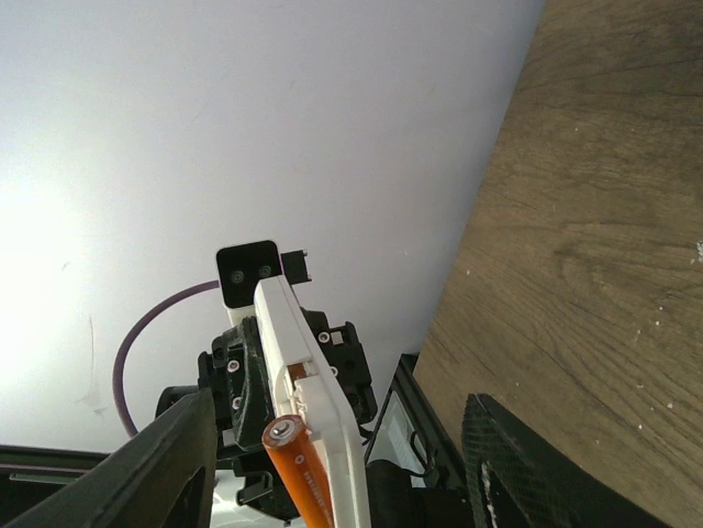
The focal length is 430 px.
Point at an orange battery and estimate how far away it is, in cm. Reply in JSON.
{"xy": [287, 442], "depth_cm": 9.8}
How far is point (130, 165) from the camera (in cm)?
60.0
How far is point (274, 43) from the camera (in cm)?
58.9
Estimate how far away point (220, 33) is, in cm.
57.2
